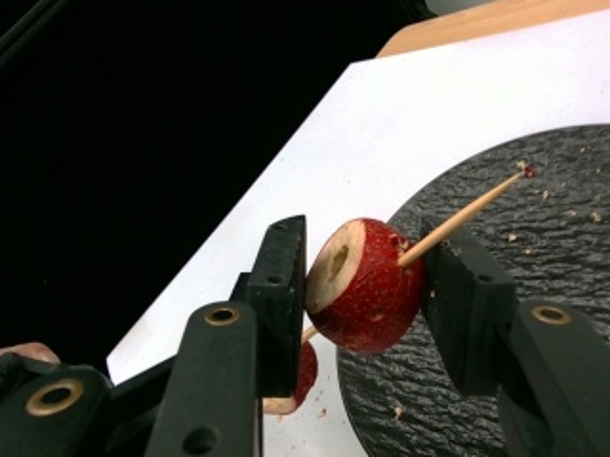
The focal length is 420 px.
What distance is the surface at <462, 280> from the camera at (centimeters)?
7.7 centimeters

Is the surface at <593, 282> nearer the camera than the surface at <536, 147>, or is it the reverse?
the surface at <593, 282>

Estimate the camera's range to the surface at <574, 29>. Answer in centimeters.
30.7 centimeters

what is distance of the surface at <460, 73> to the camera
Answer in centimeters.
38.3 centimeters

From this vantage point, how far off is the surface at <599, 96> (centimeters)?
25.1 centimeters

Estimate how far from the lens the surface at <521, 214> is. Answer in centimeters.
22.5 centimeters

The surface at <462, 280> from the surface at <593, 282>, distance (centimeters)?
14.2 centimeters

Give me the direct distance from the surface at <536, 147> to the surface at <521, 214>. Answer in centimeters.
4.3 centimeters

